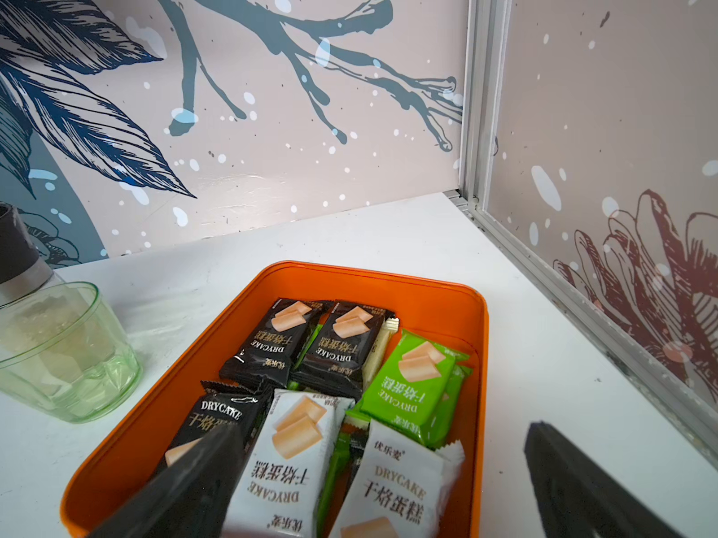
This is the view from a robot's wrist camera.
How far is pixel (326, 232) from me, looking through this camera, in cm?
42.3 centimeters.
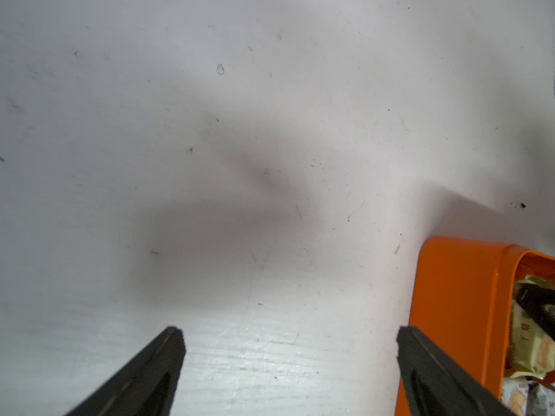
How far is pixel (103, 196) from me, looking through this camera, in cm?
11.6 centimeters.
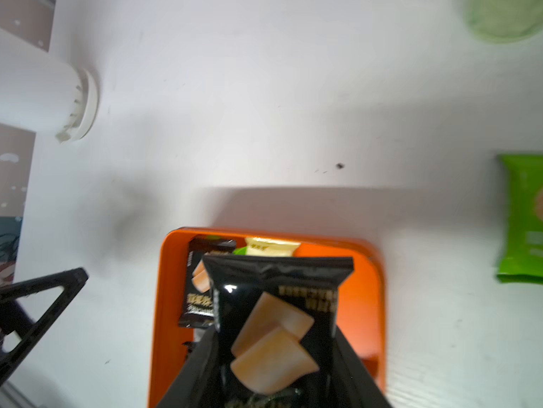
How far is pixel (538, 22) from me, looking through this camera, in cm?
16.2 centimeters.
